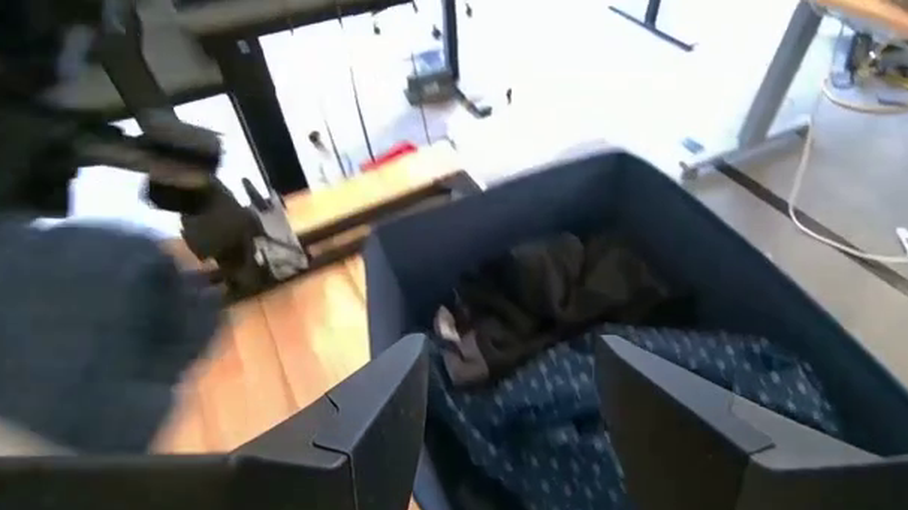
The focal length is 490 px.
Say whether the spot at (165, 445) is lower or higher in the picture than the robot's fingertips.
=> Lower.
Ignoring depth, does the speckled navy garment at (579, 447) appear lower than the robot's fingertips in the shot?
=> Yes.
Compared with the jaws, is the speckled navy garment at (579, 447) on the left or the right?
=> Right.
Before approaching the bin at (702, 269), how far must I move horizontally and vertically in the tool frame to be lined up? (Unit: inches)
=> Right by 7.5 in, then down by 3.5 in.
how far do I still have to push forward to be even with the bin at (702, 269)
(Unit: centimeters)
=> 29.5 cm.
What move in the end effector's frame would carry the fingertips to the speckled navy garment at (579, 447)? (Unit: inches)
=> Right by 2.3 in, then down by 5.9 in, then forward by 5.7 in.
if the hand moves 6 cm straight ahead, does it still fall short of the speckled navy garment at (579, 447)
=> Yes.
